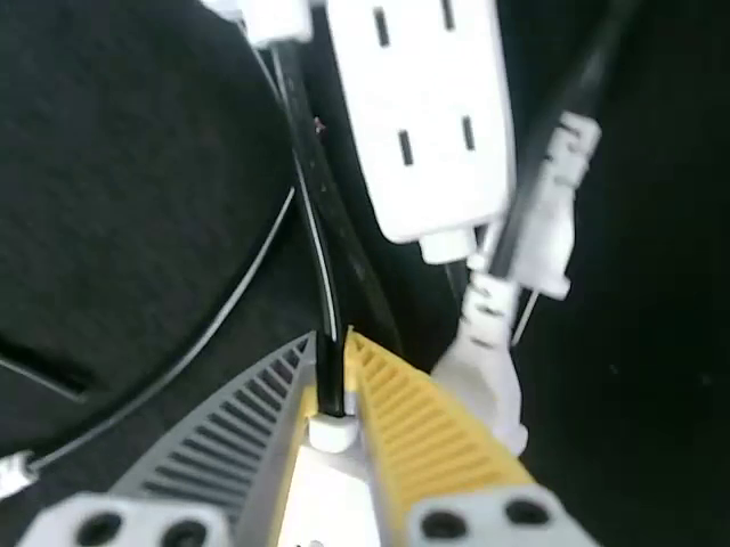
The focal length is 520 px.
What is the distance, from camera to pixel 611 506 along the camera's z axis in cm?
15.0

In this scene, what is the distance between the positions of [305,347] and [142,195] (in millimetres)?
54

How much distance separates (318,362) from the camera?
12.1 cm

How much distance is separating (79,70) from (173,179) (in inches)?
1.23

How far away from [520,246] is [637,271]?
0.125 feet

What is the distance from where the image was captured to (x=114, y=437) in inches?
5.86

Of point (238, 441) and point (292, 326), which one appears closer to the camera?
point (238, 441)

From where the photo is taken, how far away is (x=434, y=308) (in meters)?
0.133

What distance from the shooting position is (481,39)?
0.100 meters

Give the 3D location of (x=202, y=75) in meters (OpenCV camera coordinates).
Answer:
(-0.034, -0.043, 0.118)

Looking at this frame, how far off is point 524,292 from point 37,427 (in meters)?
0.140

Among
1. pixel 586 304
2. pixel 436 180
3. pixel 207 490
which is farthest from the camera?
pixel 586 304

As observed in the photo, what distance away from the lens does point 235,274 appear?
0.431 ft

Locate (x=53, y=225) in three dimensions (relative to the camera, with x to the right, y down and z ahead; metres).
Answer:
(-0.075, -0.010, 0.130)

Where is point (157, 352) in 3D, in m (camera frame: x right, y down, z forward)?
(-0.052, 0.023, 0.139)

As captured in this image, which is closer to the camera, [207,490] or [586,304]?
[207,490]

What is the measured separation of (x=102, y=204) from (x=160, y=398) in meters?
0.055

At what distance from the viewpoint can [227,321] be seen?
13.6 cm

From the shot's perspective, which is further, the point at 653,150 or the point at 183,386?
the point at 183,386

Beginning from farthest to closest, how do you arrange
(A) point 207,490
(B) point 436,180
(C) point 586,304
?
(C) point 586,304 → (B) point 436,180 → (A) point 207,490

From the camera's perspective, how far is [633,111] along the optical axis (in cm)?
11.6

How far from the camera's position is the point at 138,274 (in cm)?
13.2
